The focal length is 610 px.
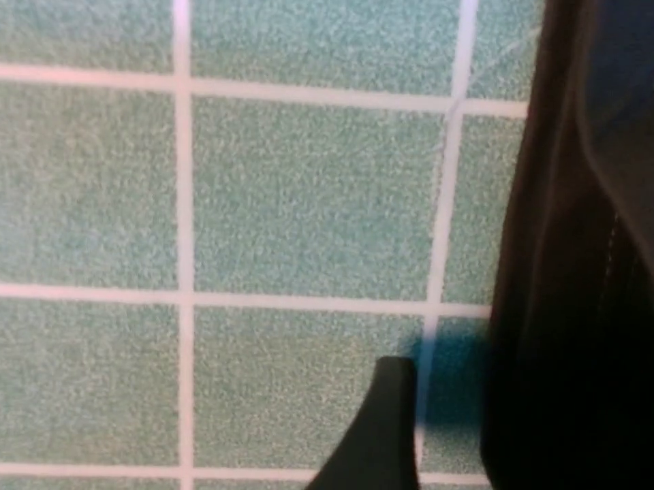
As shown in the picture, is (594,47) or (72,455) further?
(72,455)

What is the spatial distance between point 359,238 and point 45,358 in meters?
0.062

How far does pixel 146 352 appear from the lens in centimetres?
11.6

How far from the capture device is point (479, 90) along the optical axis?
10.2cm

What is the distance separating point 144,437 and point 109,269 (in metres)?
0.035

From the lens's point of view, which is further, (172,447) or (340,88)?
(172,447)

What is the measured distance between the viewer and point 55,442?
4.83 inches

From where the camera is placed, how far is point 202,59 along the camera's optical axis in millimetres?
100

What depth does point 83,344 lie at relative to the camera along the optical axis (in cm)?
11.6

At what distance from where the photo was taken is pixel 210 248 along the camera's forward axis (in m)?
0.110

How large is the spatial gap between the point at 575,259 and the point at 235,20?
2.74 inches

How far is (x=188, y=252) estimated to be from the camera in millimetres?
110

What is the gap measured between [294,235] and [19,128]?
0.047 metres

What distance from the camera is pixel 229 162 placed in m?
0.106

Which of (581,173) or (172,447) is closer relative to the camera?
(581,173)

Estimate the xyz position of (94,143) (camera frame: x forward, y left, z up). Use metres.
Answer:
(0.105, 0.038, 0.017)

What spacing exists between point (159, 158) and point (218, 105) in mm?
13

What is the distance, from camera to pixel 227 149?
0.105m

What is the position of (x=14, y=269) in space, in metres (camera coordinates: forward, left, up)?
(0.111, 0.054, -0.004)

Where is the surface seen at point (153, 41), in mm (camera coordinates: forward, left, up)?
(100, 27, 32)

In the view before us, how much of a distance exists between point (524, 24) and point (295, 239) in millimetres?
52
